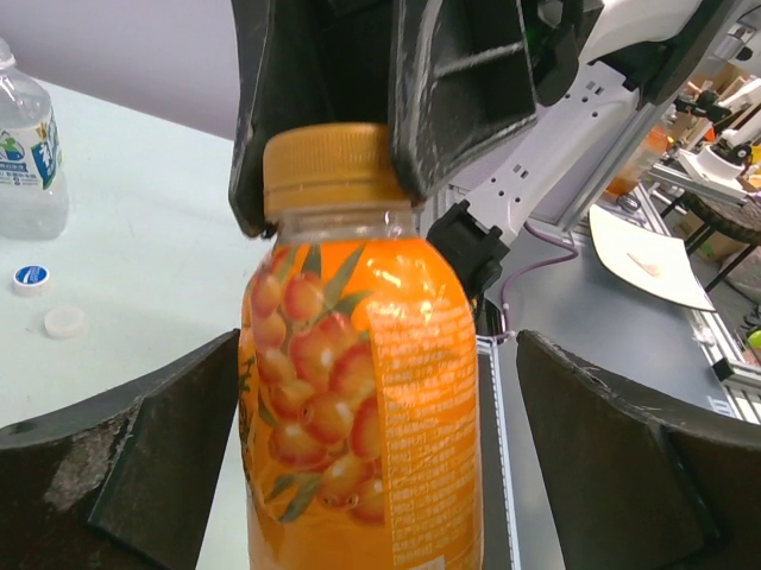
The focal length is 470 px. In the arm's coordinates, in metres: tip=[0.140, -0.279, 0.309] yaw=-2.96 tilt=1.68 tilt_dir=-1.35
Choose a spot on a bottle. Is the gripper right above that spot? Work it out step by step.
Bottle: pixel (357, 392)
Spot straight below the gripper: (378, 343)
Gap right in the picture ≈ -0.014 m
Gap up in the picture ≈ -0.041 m
Picture right, in the arm's axes = (cos(yaw), sin(yaw)) = (cos(-2.96), sin(-2.96)) = (-0.984, -0.181)
Picture up, in the arm's axes = (-sin(yaw), cos(yaw)) = (0.181, -0.984)
Move = gap right * picture right + gap up * picture up = -0.014 * (-0.984, -0.181) + (-0.041) * (0.181, -0.984) = (0.006, 0.043) m
Target = tip + move = (0.140, -0.279) + (0.006, 0.043) = (0.146, -0.236) m
Distance to move = sqrt(0.006^2 + 0.043^2) = 0.043 m
Lined up (within 0.02 m)? 0.043 >= 0.02, so no
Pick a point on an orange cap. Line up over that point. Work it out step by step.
Orange cap: pixel (326, 166)
Spot straight below the gripper: (378, 343)
Gap right in the picture ≈ -0.029 m
Gap up in the picture ≈ -0.002 m
Picture right, in the arm's axes = (cos(yaw), sin(yaw)) = (cos(-2.96), sin(-2.96)) = (-0.984, -0.181)
Picture up, in the arm's axes = (-sin(yaw), cos(yaw)) = (0.181, -0.984)
Move = gap right * picture right + gap up * picture up = -0.029 * (-0.984, -0.181) + (-0.002) * (0.181, -0.984) = (0.028, 0.007) m
Target = tip + move = (0.140, -0.279) + (0.028, 0.007) = (0.168, -0.272) m
Distance to move = sqrt(0.028^2 + 0.007^2) = 0.029 m
Lined up to begin with (within 0.02 m)? 0.029 >= 0.02, so no
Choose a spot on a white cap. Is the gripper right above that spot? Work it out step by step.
White cap: pixel (63, 320)
Spot straight below the gripper: (378, 343)
Gap right in the picture ≈ -0.233 m
Gap up in the picture ≈ 0.200 m
Picture right, in the arm's axes = (cos(yaw), sin(yaw)) = (cos(-2.96), sin(-2.96)) = (-0.984, -0.181)
Picture up, in the arm's axes = (-sin(yaw), cos(yaw)) = (0.181, -0.984)
Move = gap right * picture right + gap up * picture up = -0.233 * (-0.984, -0.181) + 0.200 * (0.181, -0.984) = (0.265, -0.155) m
Target = tip + move = (0.140, -0.279) + (0.265, -0.155) = (0.405, -0.434) m
Distance to move = sqrt(0.265^2 + (-0.155)^2) = 0.307 m
Lined up (within 0.02 m)? 0.307 >= 0.02, so no
